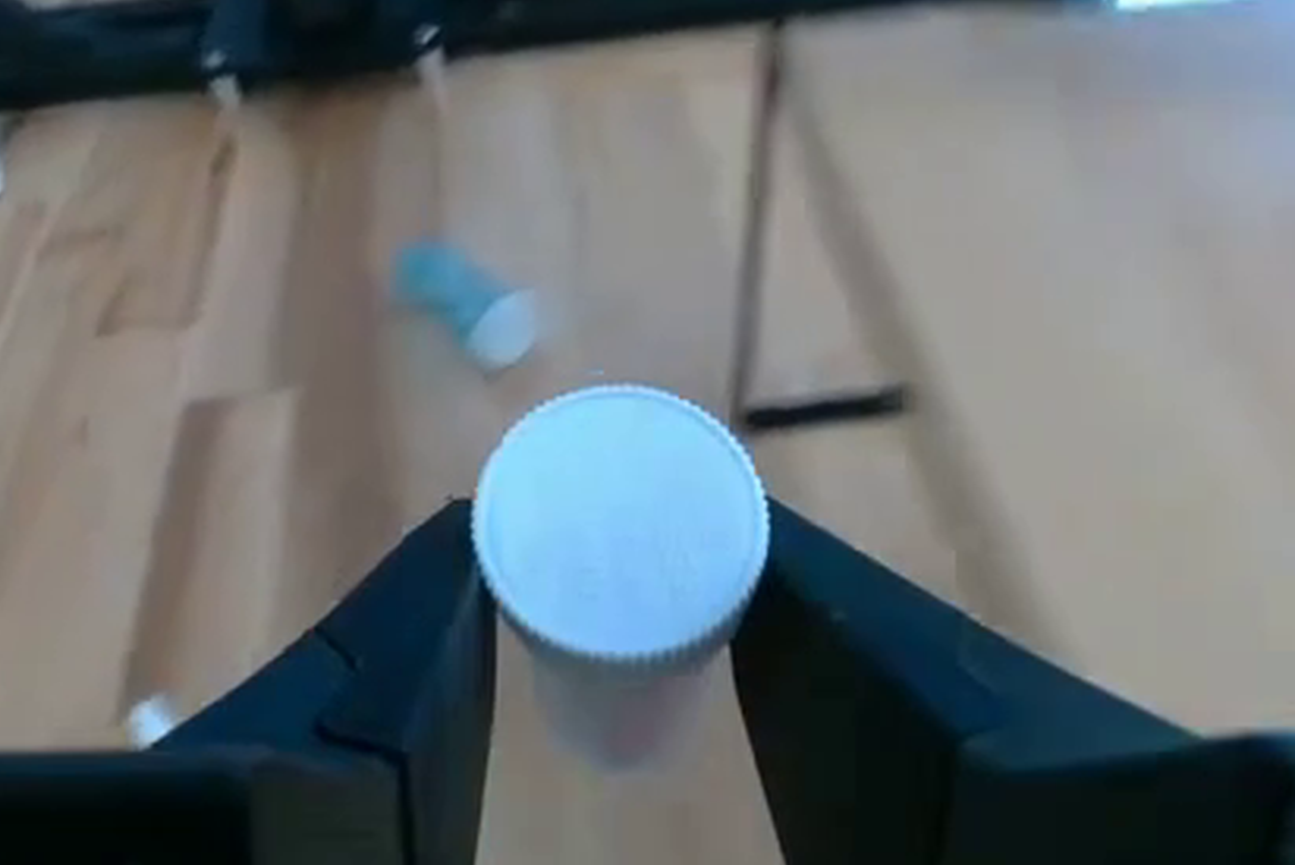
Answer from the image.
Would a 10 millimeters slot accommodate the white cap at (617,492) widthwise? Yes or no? no
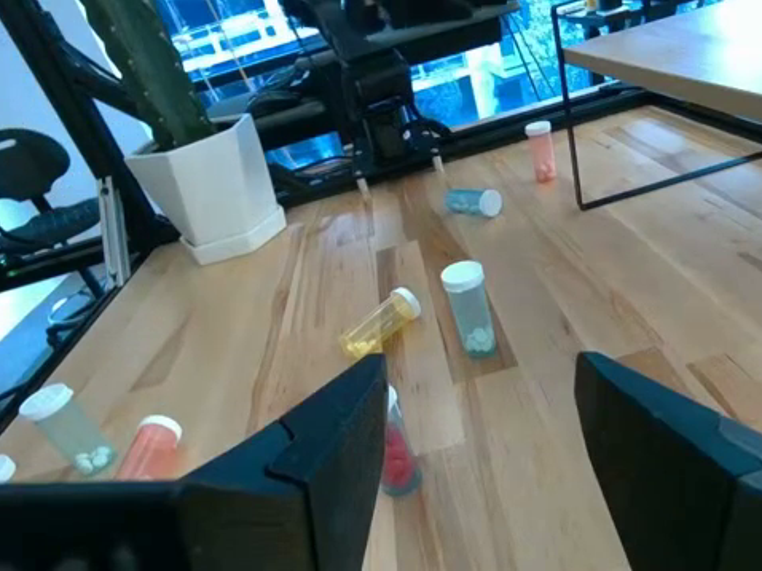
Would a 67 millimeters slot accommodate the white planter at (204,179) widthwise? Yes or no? no
